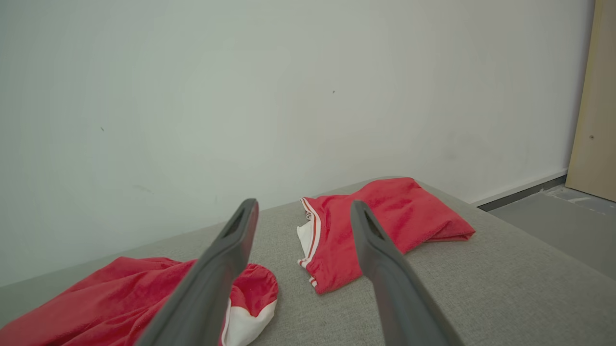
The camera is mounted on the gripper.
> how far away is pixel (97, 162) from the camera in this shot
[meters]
Somewhere near 0.548 m.
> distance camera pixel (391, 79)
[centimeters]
Around 61.4 cm.
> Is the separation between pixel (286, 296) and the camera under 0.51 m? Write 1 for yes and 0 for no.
1
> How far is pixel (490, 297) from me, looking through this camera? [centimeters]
Pixel (490, 297) sits about 21.1 cm away.
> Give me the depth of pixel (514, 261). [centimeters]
It's roughly 23.9 cm from the lens.
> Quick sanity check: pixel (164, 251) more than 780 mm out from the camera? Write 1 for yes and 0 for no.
0
